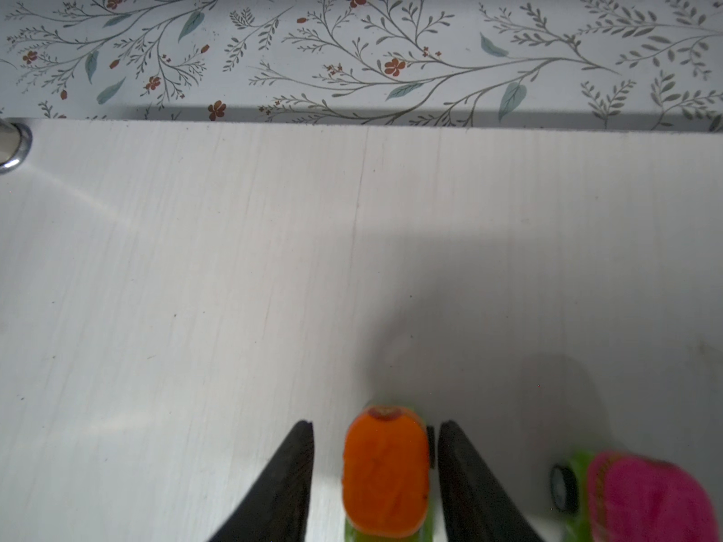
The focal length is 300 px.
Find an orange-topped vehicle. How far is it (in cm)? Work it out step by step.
Position in the image: (386, 473)
Edges: (343, 473), (429, 475)
Span in the image = √((429 − 343)² + (475 − 473)²) = 86 px
Physical span ≈ 2.4 cm
Depth = focal length × physical span ÷ span in the image = 300 × 2.4 ÷ 86 = 8.4 cm
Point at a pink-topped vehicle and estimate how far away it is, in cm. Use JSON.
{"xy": [643, 497], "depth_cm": 7.8}
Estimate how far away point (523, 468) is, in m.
0.110
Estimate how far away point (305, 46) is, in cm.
25.0
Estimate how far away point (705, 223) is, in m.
0.122
